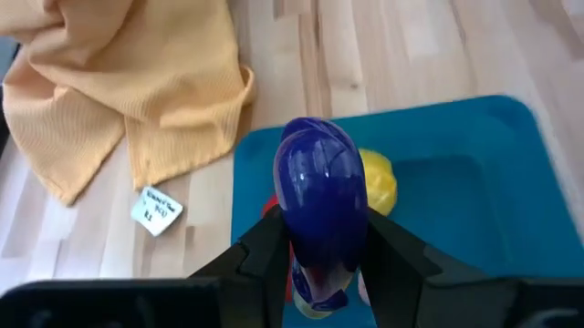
camera range to the glossy purple toy eggplant: 0.080 meters
the glossy purple toy eggplant physical width: 0.024 meters
the glossy purple toy eggplant end-to-end length: 0.063 meters
